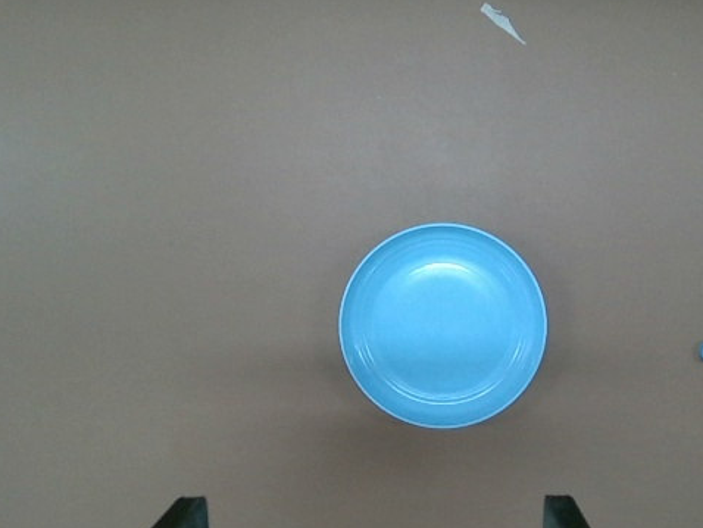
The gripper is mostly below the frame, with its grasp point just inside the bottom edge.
Prompt: Depth reading at the blue plate at (443, 309)?
Response: 55.6 cm.

Prompt: how far left-right is the blue plate at (443, 309) relative to the hand
Response: 3.9 cm right.

